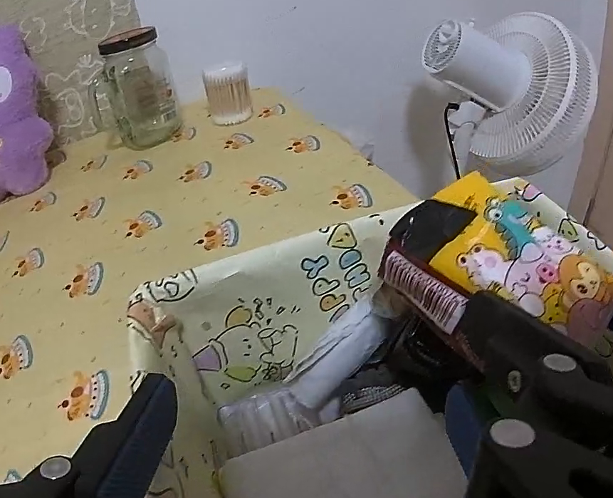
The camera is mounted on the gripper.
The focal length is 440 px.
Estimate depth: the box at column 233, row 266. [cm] About 16.9 centimeters from the camera.
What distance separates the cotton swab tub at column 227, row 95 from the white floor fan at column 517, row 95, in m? Roughly 0.432 meters.
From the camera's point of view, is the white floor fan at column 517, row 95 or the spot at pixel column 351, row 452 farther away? The white floor fan at column 517, row 95, I'd say.
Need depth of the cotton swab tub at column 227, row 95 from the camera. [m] I'd say 0.510 meters.
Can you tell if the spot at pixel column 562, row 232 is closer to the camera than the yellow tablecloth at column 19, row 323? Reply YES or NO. YES
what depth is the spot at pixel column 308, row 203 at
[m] Somewhere near 0.374 meters.
